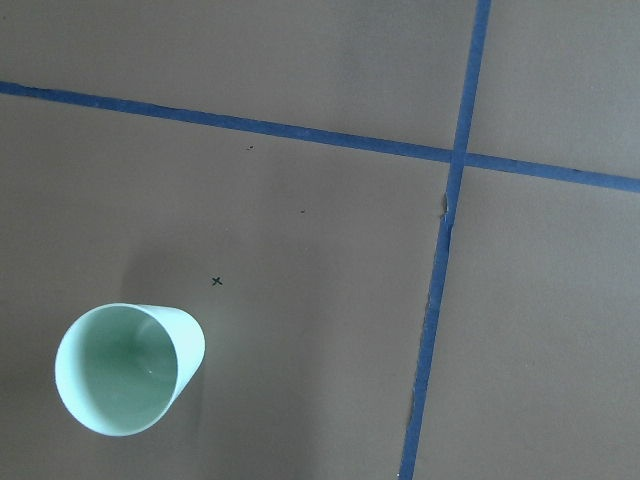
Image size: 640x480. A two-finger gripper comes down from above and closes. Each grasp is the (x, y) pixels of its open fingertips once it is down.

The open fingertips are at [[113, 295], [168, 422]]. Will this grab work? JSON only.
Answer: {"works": true}

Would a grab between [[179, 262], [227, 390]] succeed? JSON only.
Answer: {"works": false, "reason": "slips"}

